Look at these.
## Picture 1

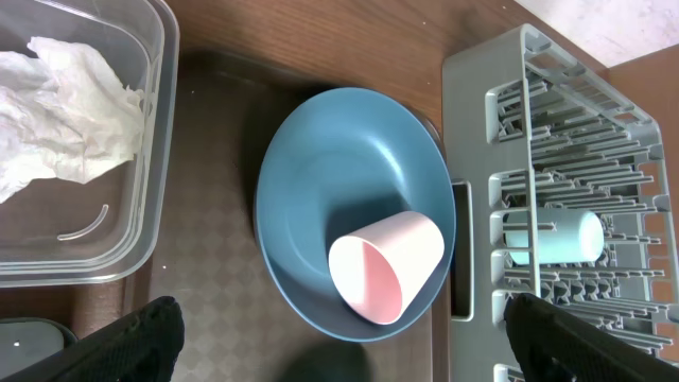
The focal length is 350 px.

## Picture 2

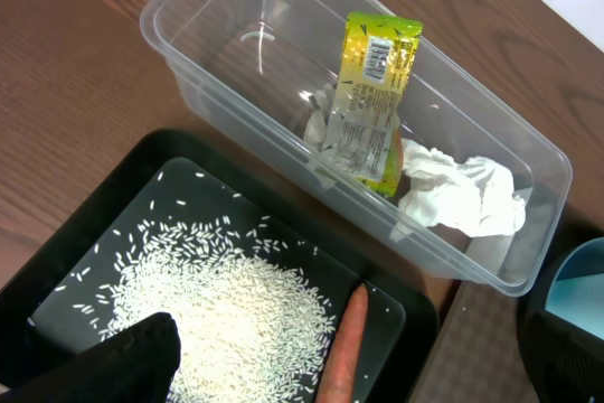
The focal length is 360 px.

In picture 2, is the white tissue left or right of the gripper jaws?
Right
